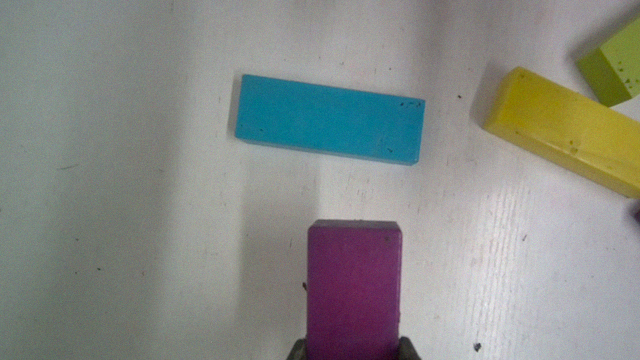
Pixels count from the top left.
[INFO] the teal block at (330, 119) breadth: 3.0 centimetres.
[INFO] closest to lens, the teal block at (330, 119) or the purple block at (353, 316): The purple block.
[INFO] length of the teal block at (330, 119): 9.0 centimetres.
